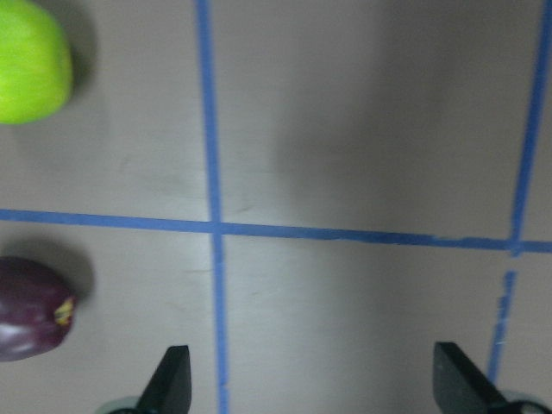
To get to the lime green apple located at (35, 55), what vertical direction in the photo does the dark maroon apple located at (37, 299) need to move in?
Up
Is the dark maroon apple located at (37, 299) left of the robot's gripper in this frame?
Yes
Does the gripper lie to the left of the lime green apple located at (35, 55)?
No
